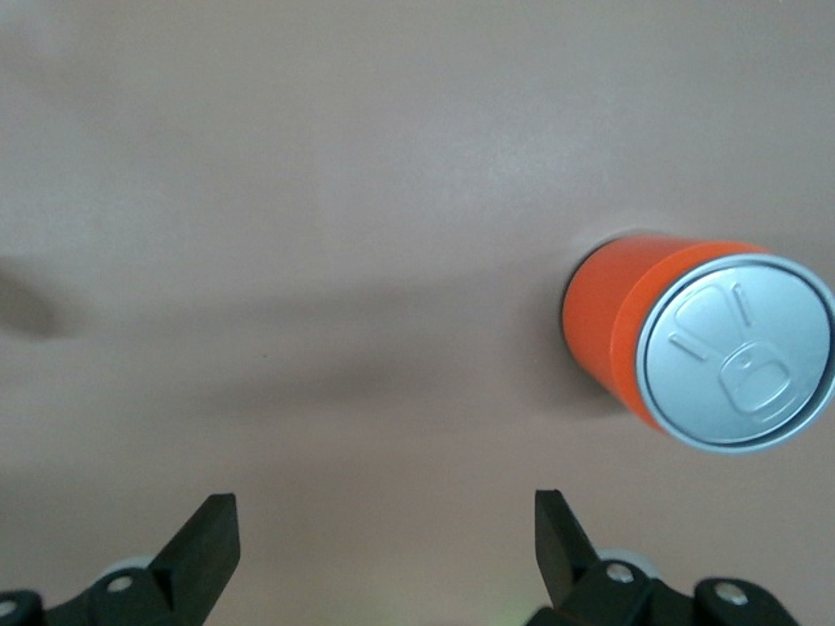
Operator: gripper-frame offset to the can at 692,346? Use millimeters.
Robot: 228 mm to the right, 8 mm up, 234 mm forward
